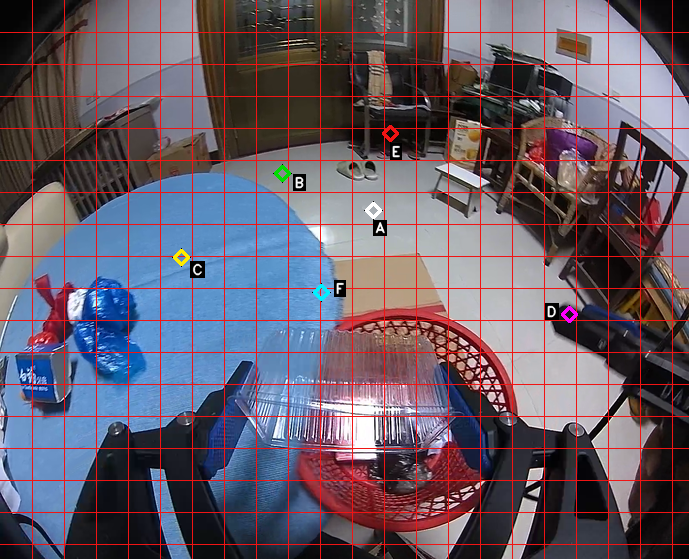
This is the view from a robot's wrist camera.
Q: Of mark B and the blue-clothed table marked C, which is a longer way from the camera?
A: Mark B.
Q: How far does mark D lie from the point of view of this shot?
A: ~0.11 meters.
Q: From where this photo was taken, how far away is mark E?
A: ~2.27 meters.
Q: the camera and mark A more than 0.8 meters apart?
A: Yes.
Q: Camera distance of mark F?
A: ~0.27 meters.
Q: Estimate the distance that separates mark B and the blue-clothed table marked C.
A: ~1.80 meters.
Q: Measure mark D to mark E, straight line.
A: ~2.74 meters.
